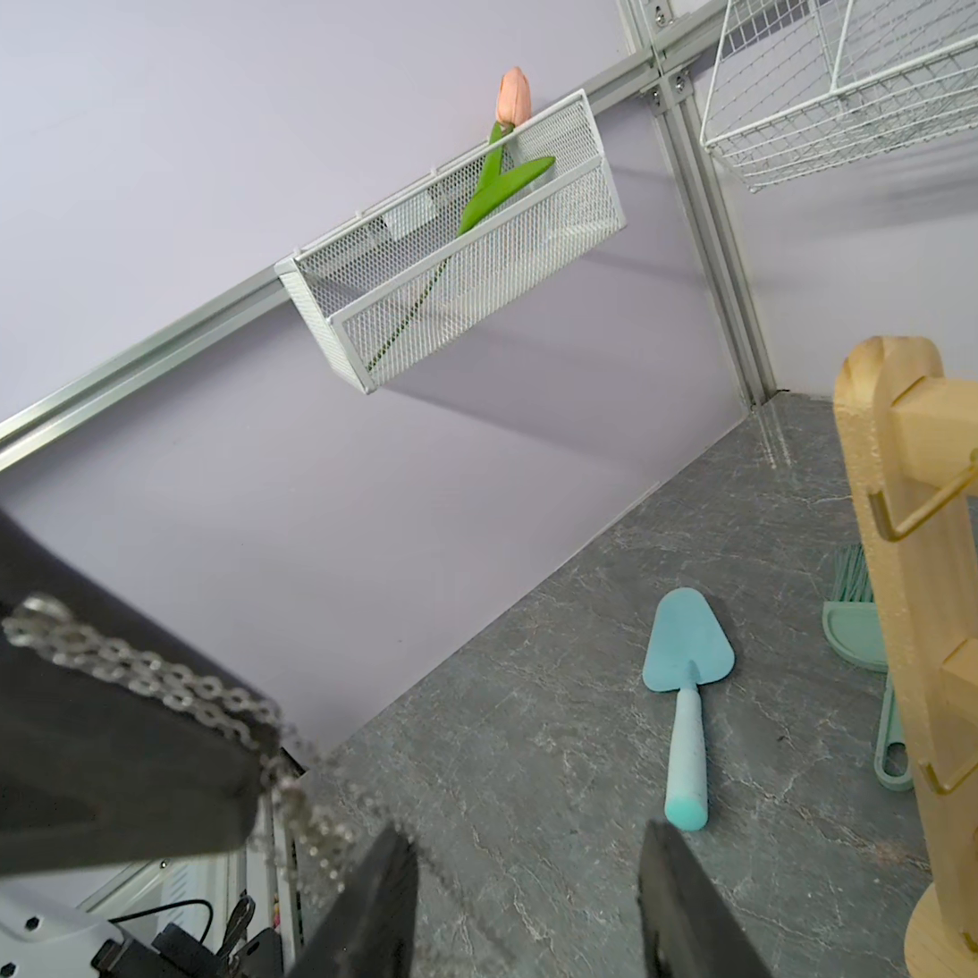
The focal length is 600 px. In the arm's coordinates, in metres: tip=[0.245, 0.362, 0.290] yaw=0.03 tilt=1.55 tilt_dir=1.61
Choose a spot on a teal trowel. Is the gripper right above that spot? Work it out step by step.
Teal trowel: pixel (692, 657)
Spot straight below the gripper: below the image
Offset right in the image ~ 0.014 m
Offset up in the image ~ 0.316 m
Image right, in the arm's axes = (cos(yaw), sin(yaw)) = (cos(0.03), sin(0.03)) = (1.000, 0.030)
Image up, in the arm's axes = (-sin(yaw), cos(yaw)) = (-0.030, 1.000)
Move = offset right * image right + offset up * image up = 0.014 * (1.000, 0.030) + 0.316 * (-0.030, 1.000) = (0.005, 0.316) m
Goal = tip + move = (0.245, 0.362) + (0.005, 0.316) = (0.250, 0.678) m
Distance to move = sqrt(0.005**2 + 0.316**2) = 0.316 m
Lined up (within 0.02 m)? 0.316 >= 0.02, so no
